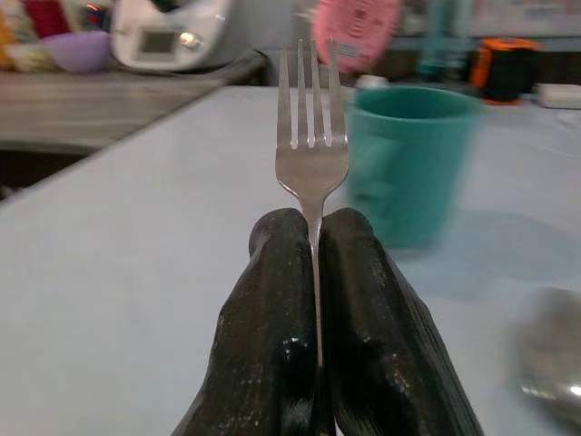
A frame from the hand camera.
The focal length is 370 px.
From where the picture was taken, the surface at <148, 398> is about 156 mm away.
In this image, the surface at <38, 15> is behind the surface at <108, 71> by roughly 154 mm.
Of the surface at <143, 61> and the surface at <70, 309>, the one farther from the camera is the surface at <143, 61>.
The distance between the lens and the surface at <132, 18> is 859 mm.
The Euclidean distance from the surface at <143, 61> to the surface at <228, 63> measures 186 mm.
